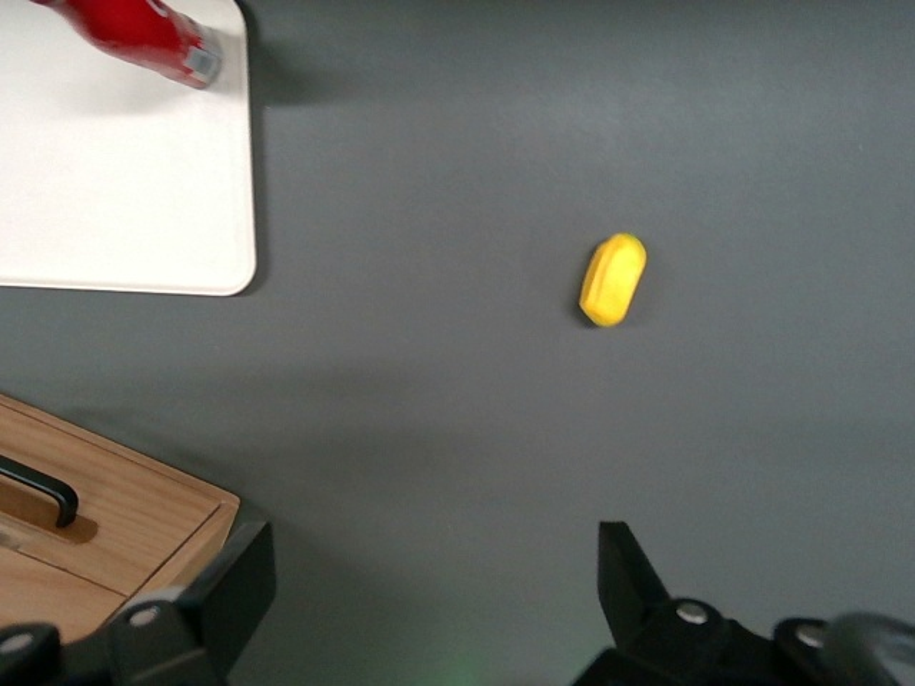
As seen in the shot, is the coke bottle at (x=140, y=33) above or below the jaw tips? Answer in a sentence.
In the shot, the coke bottle at (x=140, y=33) is above the jaw tips.

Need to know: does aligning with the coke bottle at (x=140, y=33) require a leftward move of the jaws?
yes

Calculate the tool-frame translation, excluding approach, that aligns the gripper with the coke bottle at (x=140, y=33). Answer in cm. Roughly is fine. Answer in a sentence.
The in-plane displacement from the gripper axis to the coke bottle at (x=140, y=33) amounts to 22 cm to the left and 24 cm up.

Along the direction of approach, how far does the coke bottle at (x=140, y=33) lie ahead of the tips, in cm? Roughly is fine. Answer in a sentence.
The remaining forward travel before the fingers are even with the coke bottle at (x=140, y=33) is 25 cm.

